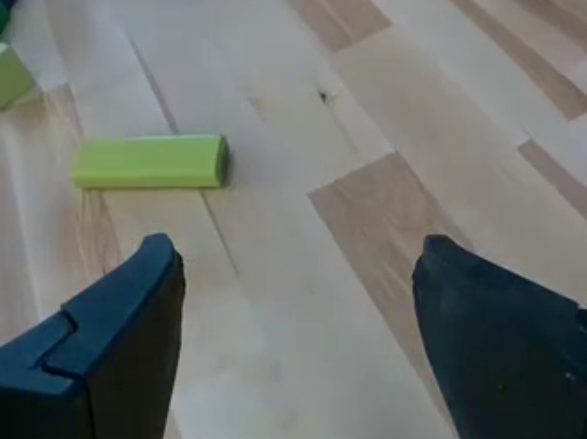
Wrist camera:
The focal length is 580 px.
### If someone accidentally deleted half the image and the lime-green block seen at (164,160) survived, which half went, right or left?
right

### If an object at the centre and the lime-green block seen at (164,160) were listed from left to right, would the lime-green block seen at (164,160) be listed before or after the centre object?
before

